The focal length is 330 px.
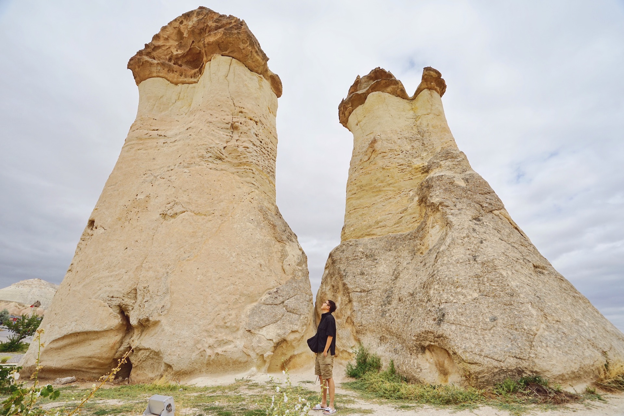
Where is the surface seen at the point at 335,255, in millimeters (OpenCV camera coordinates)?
(637, 1286, 8922)

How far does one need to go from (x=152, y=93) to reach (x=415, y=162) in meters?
7.99

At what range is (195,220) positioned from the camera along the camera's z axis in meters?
7.06

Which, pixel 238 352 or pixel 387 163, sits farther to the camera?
pixel 387 163

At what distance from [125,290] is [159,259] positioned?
2.73 ft

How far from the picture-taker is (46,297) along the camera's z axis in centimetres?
2905

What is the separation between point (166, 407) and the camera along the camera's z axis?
280 centimetres

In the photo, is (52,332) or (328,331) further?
(52,332)

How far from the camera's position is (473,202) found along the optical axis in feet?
23.2

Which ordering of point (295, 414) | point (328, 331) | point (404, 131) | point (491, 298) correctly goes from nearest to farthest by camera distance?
1. point (295, 414)
2. point (328, 331)
3. point (491, 298)
4. point (404, 131)

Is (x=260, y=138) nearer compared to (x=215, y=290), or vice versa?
(x=215, y=290)

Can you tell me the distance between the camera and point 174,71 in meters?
10.2

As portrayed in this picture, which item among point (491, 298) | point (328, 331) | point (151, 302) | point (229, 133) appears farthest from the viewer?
point (229, 133)

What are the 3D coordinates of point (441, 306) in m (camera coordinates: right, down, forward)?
(2.12, 1.61, 5.42)

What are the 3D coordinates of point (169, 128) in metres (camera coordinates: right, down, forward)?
(-3.95, -2.20, 9.15)

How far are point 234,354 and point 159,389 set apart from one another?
1251 millimetres

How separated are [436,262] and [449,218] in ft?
3.64

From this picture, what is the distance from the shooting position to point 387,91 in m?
11.4

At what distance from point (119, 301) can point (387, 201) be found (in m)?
6.86

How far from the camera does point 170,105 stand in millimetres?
9797

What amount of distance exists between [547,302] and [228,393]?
5.09 meters

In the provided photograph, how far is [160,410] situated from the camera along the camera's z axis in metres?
2.78

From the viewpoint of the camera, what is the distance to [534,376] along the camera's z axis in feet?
14.4
